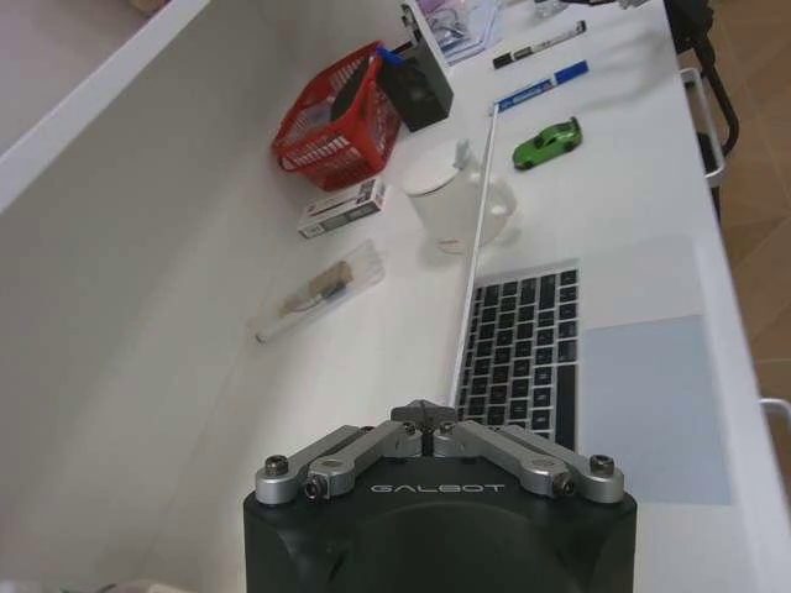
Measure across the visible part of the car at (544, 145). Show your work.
True size ≈ 7.9 cm
Edges: (513, 159), (579, 130)
Size in pixels = √((579 − 513)² + (159 − 130)²) = 72 px
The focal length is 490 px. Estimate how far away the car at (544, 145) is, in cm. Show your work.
Depth = focal length × true size ÷ size in pixels = 490 × 7.9 ÷ 72 = 53.8 cm
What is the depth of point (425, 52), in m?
0.737
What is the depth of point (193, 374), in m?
0.613
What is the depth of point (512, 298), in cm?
46.4
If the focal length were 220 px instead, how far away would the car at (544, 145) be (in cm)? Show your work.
Depth = focal length × true size ÷ size in pixels = 220 × 7.9 ÷ 72 = 24.1 cm
